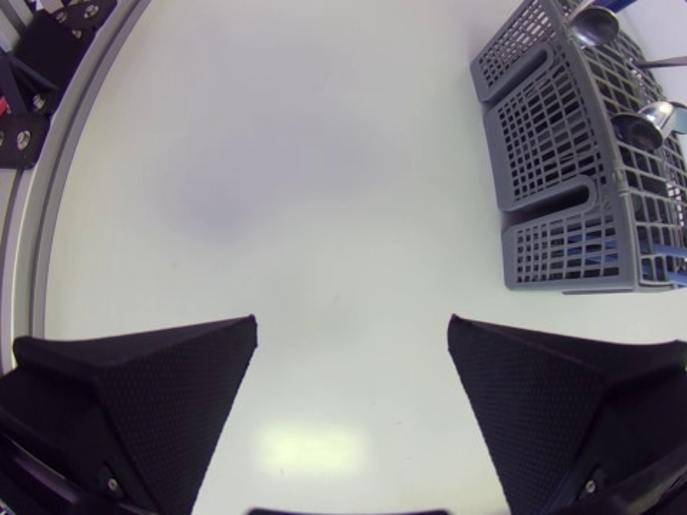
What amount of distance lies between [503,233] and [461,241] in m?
0.04

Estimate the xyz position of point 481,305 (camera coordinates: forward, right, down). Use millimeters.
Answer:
(224, 102, 36)

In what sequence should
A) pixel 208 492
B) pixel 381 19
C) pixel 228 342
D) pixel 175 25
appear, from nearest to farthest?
1. pixel 228 342
2. pixel 208 492
3. pixel 175 25
4. pixel 381 19

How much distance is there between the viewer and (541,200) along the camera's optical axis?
184mm

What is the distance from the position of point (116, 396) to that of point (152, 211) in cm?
18.0

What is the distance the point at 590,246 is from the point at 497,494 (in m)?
0.23

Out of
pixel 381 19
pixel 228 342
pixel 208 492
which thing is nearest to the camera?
pixel 228 342

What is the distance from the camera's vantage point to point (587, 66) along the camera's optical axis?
0.402ft

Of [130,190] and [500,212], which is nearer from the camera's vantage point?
[130,190]

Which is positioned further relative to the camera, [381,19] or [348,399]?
[381,19]

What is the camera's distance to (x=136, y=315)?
0.593 feet

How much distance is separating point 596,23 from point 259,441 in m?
0.34

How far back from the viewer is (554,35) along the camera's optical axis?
140mm

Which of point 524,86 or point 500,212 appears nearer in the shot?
point 524,86

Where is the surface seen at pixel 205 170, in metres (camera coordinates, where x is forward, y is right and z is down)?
(0.198, -0.093, -0.057)

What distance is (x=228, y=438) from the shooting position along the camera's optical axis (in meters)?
0.18

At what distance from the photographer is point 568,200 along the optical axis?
0.16 metres

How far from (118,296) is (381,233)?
185 millimetres

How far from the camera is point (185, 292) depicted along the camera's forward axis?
18.9cm

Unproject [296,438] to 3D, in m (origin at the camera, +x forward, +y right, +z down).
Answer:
(0.191, -0.032, 0.121)

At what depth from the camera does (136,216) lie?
18.7cm

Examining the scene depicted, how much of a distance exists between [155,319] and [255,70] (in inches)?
7.54

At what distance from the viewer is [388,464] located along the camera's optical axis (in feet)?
0.66
